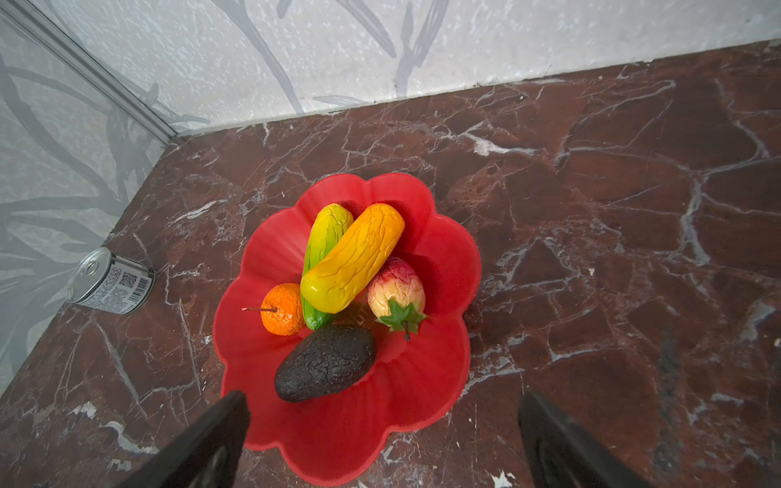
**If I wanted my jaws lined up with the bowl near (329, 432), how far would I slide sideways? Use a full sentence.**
The left/right displacement of the bowl relative to the tool tip is 38 millimeters to the left.

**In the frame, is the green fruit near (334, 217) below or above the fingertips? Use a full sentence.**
The green fruit near (334, 217) appears above the fingertips in the frame.

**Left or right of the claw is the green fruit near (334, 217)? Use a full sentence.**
Compared with the jaws, the green fruit near (334, 217) is off to the left.

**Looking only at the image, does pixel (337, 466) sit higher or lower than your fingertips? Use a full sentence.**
In the image, pixel (337, 466) appears lower than the fingertips.

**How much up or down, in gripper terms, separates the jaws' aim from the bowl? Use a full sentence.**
The end-effector-frame vertical offset from the gripper line to the bowl comes out to 134 millimeters down.

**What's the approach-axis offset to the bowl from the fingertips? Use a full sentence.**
Depth-wise, along the approach, the bowl lies in front of the fingers by 70 millimeters.

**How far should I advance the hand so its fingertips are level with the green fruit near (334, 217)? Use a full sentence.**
Counting only the direction the gripper points, the green fruit near (334, 217) is ahead of the jaw tips by 200 millimeters.

